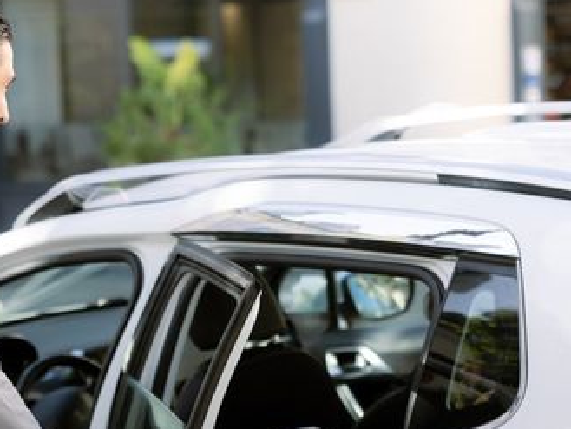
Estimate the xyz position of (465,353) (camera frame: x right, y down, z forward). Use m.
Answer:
(0.33, 0.26, 3.28)

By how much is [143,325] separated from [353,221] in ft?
2.30

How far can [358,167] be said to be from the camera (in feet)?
12.1

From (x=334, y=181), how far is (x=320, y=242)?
136 mm

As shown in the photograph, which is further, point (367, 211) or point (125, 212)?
point (125, 212)

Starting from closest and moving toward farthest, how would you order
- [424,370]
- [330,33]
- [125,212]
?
1. [424,370]
2. [125,212]
3. [330,33]

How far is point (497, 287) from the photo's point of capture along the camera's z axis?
3.26 m

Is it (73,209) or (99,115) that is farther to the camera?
(99,115)

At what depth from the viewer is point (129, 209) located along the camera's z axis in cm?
429

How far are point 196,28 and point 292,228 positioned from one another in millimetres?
15564

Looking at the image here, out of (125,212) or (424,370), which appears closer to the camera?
(424,370)

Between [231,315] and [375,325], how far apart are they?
2395mm

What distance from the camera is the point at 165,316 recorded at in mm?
3982

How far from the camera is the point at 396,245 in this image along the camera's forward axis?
3.46 meters

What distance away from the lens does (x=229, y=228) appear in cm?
382

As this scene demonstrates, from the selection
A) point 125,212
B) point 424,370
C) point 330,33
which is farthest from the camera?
point 330,33

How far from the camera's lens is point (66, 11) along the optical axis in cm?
2009

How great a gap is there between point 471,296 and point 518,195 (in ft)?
0.69

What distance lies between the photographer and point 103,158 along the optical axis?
64.7 feet

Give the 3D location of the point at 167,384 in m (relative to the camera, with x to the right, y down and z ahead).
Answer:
(-0.27, 0.39, 3.98)

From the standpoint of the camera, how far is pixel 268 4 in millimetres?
18310

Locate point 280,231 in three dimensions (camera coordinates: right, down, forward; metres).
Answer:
(-0.01, 0.04, 3.71)

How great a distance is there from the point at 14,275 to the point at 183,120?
13.3 m
